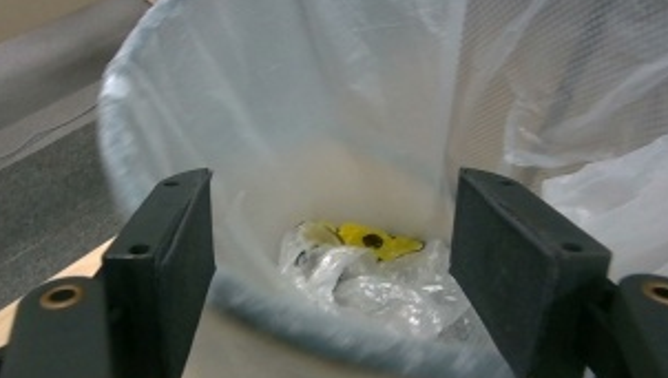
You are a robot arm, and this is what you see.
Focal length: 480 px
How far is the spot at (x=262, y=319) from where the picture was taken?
110 millimeters.
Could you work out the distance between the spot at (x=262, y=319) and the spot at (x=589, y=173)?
189 millimeters.
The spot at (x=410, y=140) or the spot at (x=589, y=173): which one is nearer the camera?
The spot at (x=589, y=173).
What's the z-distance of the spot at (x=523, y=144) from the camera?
290 millimeters.
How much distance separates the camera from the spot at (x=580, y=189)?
235 millimeters.
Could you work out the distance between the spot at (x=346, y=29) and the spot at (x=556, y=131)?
129 millimeters.
